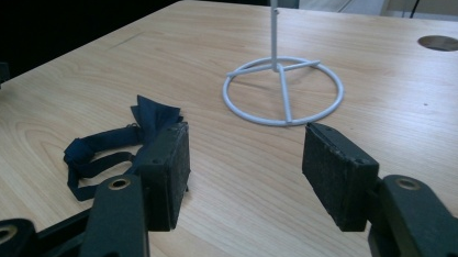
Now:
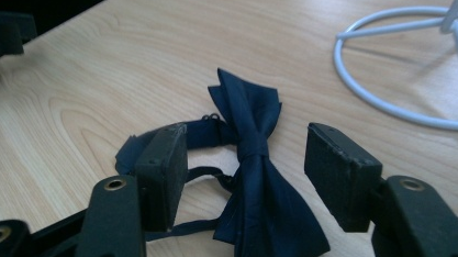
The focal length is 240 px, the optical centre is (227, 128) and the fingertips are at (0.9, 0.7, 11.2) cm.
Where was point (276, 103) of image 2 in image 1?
[175, 116]
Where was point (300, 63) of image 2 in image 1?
[202, 92]
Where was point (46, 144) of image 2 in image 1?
[11, 153]
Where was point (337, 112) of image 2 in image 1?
[217, 120]
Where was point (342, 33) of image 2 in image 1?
[230, 72]
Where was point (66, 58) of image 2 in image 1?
[33, 94]
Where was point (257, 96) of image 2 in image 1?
[163, 111]
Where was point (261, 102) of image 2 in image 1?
[165, 115]
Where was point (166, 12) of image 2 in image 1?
[117, 60]
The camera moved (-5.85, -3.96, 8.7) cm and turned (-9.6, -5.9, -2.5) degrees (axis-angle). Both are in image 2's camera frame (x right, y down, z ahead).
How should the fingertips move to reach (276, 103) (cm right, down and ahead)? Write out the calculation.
Match in image 1: (175, 116)
Lens distortion: small
With the camera's turn undone = (175, 116) rotated by (9.6, 5.9, 2.5) degrees = (201, 74)
Shift in x = 201 − 276 = -75 px
Pixels from centre = 201 − 227 = -26 px
Depth = (focal length × move right − pixels from centre × move ahead) ÷ shift = (240 × (-5.85) − (-26) × 8.7) ÷ (-75) = (-1404 − (-226.2)) ÷ (-75) = -1177.8 ÷ (-75) = 15.7 cm
Right of the camera = (x − centre x) × depth ÷ focal length = (276 − 227) × 15.7 ÷ 240 = 3.2 cm
Down from the camera = (y − centre y) × depth ÷ focal length = (103 − 128) × 15.7 ÷ 240 = -1.6 cm
Offset = (right, down, depth) − fingertips = (3.2, -1.6, 15.7) − (0.9, 0.7, 11.2) = (2.3, -2.3, 4.5) cm
Between the fingers? no
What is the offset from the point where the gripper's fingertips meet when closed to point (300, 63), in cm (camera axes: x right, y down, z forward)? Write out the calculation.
Match in image 1: (202, 92)
Lens distortion: small
With the camera's turn undone = (202, 92) rotated by (9.6, 5.9, 2.5) degrees = (229, 49)
Shift in x = 229 − 300 = -71 px
Pixels from centre = 229 − 227 = 2 px
Depth = (focal length × move right − pixels from centre × move ahead) ÷ shift = (240 × (-5.85) − 2 × 8.7) ÷ (-71) = (-1404 − 17.4) ÷ (-71) = -1421.4 ÷ (-71) = 20.0 cm
Right of the camera = (x − centre x) × depth ÷ focal length = (300 − 227) × 20.0 ÷ 240 = 6.1 cm
Down from the camera = (y − centre y) × depth ÷ focal length = (63 − 128) × 20.0 ÷ 240 = -5.4 cm
Offset = (right, down, depth) − fingertips = (6.1, -5.4, 20.0) − (0.9, 0.7, 11.2) = (5.2, -6.1, 8.8) cm
Between the fingers? no
